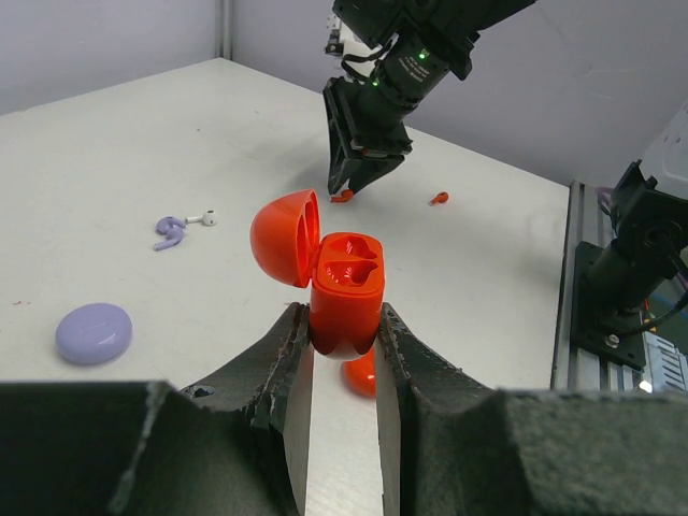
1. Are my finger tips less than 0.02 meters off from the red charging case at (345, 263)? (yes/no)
no
